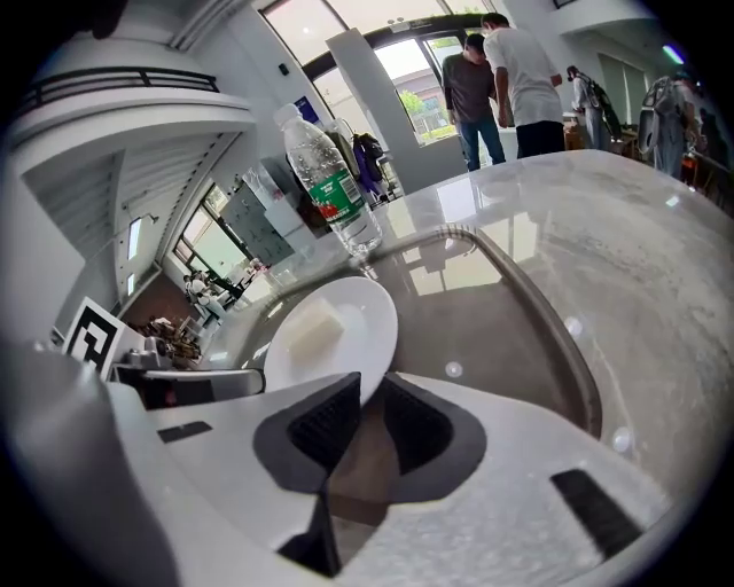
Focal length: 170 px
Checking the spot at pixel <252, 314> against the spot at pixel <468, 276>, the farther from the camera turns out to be the spot at pixel <252, 314>.
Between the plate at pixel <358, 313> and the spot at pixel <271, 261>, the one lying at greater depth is the spot at pixel <271, 261>.
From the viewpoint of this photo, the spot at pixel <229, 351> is 26.5 cm away.
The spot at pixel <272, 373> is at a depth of 14.5 cm.
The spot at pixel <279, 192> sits 223.0 cm from the camera.
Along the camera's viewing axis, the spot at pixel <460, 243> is 17.8 cm out.
